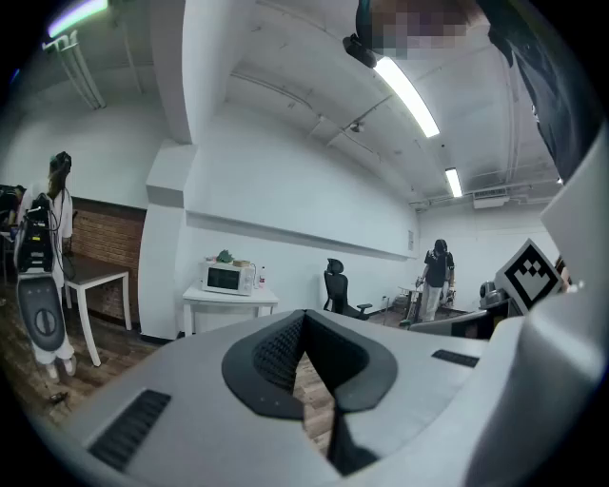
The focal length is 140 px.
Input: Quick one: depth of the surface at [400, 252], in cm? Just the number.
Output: 295.1
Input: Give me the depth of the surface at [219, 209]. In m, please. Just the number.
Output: 1.282
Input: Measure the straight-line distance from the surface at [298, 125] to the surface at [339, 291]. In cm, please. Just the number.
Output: 238.5
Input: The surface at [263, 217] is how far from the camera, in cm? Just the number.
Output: 150.6
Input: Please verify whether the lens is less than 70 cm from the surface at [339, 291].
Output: no
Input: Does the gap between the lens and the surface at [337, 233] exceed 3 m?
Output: no
